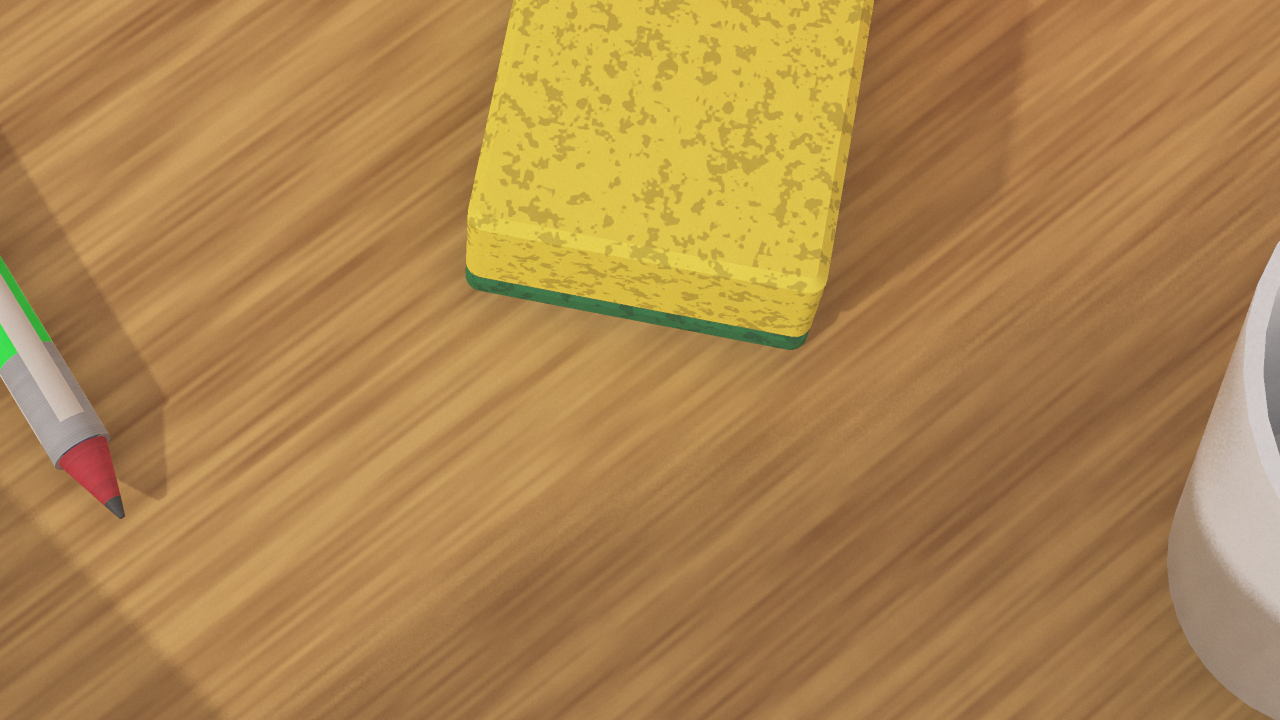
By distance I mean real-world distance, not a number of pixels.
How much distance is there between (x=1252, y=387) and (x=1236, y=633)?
7.1 centimetres

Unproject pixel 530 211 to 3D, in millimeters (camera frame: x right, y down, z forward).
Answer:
(-19, -26, 512)

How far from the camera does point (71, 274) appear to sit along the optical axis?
53.7 centimetres

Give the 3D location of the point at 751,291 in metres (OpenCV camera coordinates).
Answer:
(0.020, -0.012, 0.517)

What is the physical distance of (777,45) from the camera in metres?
0.53

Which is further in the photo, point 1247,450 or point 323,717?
point 323,717

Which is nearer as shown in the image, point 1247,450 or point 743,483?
point 1247,450

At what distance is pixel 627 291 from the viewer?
1.730ft

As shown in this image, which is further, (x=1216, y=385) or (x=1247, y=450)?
(x=1216, y=385)

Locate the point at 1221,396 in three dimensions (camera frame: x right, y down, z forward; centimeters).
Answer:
(9.2, 0.6, 46.6)

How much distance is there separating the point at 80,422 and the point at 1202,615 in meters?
0.20

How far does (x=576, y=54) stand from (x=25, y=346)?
0.360 ft

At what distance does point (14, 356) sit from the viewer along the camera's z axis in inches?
20.45

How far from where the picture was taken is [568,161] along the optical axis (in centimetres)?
51.6

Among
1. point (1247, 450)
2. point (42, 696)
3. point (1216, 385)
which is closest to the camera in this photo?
point (1247, 450)

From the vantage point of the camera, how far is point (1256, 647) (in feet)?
1.61

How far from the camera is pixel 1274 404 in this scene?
0.52 m

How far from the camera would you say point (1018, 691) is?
0.52 metres

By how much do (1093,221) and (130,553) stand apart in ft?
0.62

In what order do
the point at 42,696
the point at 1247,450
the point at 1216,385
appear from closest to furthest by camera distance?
the point at 1247,450
the point at 42,696
the point at 1216,385

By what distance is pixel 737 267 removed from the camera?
51.2cm

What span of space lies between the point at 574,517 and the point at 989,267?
0.301 feet

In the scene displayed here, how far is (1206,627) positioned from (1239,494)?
0.06m
